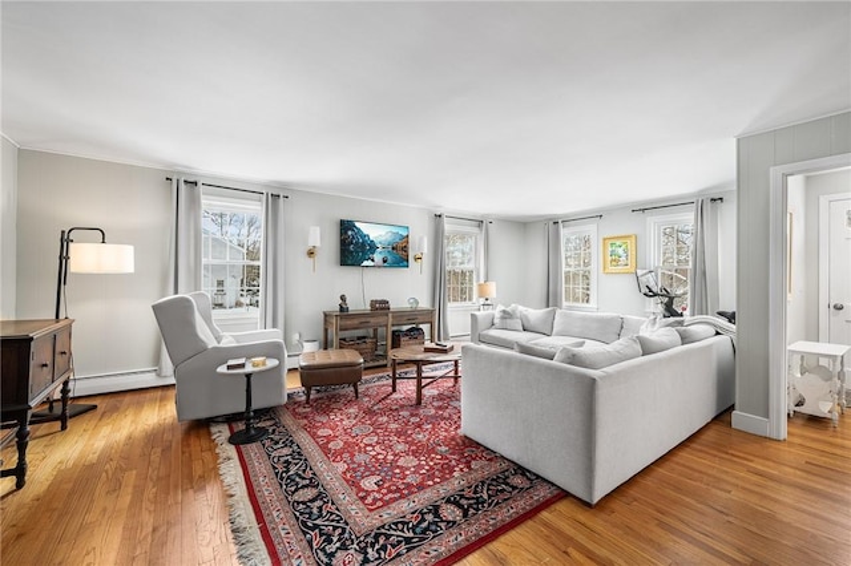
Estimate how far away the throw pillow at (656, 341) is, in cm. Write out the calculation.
Edges: (640, 345), (680, 335)
True span ~ 29.6 cm
Span in the image = sqrt((680 - 640)**2 + (345 - 335)**2) = 41 px
Focal length ~ 360 px
Distance = focal length * true span / span in the image = 360 * 29.6 / 41 = 259.9 cm
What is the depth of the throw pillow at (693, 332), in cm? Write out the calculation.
Edges: (679, 335), (715, 330)
True span ~ 30.6 cm
Span in the image = sqrt((715 - 679)**2 + (335 - 330)**2) = 36 px
Distance = focal length * true span / span in the image = 360 * 30.6 / 36 = 306.0 cm
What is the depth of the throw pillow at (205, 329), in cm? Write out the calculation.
Edges: (195, 315), (217, 345)
True span ~ 32.9 cm
Span in the image = sqrt((217 - 195)**2 + (345 - 315)**2) = 37 px
Distance = focal length * true span / span in the image = 360 * 32.9 / 37 = 320.1 cm
